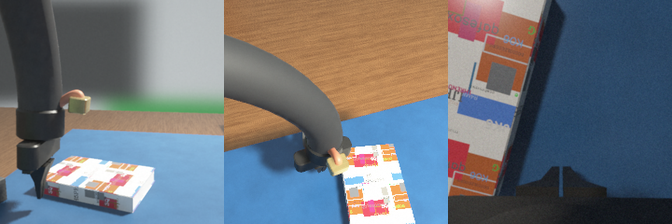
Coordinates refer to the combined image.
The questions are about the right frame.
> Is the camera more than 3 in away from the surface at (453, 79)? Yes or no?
Yes.
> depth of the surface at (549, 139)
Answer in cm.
16.5 cm.
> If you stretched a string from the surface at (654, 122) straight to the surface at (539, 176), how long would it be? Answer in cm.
12.4 cm.
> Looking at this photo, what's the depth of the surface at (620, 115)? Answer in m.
0.164 m.
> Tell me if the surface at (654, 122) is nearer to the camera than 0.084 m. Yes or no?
No.
